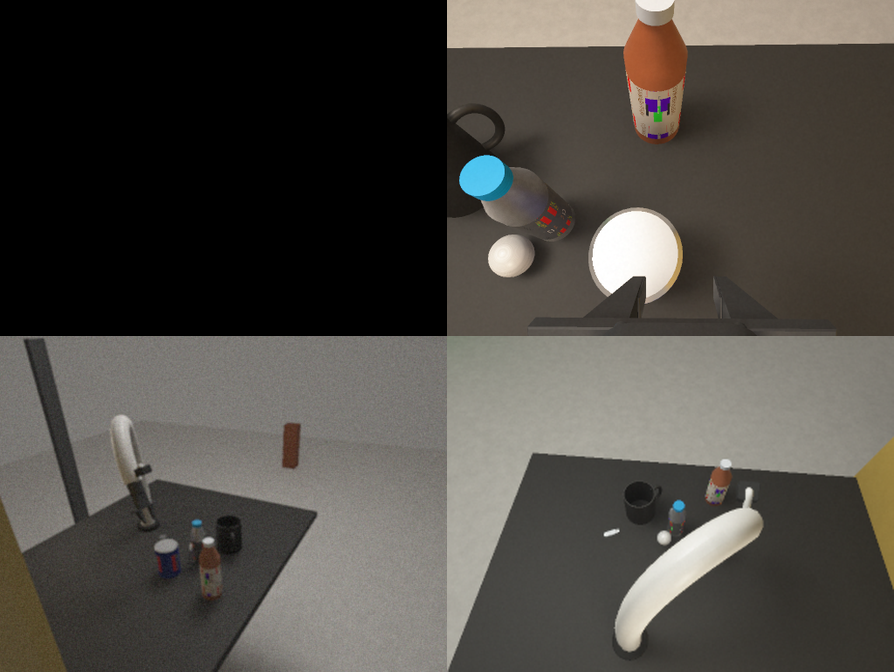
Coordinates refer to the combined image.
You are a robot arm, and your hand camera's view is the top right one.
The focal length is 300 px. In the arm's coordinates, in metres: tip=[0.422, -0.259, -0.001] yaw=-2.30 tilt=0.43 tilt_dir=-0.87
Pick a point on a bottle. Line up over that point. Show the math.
Bottle: at (518, 198)
Where the gripper would land: (671, 286)
Gap right in the image ≈ -0.118 m
Gap up in the image ≈ 0.062 m
Image right, in the arm's axes = (cos(yaw), sin(yaw)) = (cos(-2.30), sin(-2.30)) = (-0.666, -0.746)
Image up, in the arm's axes = (-sin(yaw), cos(yaw)) = (0.746, -0.666)
Move = gap right * image right + gap up * image up = -0.118 * (-0.666, -0.746) + 0.062 * (0.746, -0.666) = (0.125, 0.047) m
Goal = tip + move = (0.422, -0.259) + (0.125, 0.047) = (0.547, -0.212) m
Distance to move = sqrt(0.125^2 + 0.047^2) = 0.134 m
Lined up before the move (within 0.02 m)? 0.134 >= 0.02, so no
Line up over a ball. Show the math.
Ball: at (511, 255)
Where the gripper would land: (671, 286)
Gap right in the image ≈ -0.155 m
Gap up in the image ≈ 0.028 m
Image right, in the arm's axes = (cos(yaw), sin(yaw)) = (cos(-2.30), sin(-2.30)) = (-0.666, -0.746)
Image up, in the arm's axes = (-sin(yaw), cos(yaw)) = (0.746, -0.666)
Move = gap right * image right + gap up * image up = -0.155 * (-0.666, -0.746) + 0.028 * (0.746, -0.666) = (0.124, 0.097) m
Goal = tip + move = (0.422, -0.259) + (0.124, 0.097) = (0.546, -0.162) m
Distance to move = sqrt(0.124^2 + 0.097^2) = 0.157 m
Lined up before the move (within 0.02 m)? 0.157 >= 0.02, so no
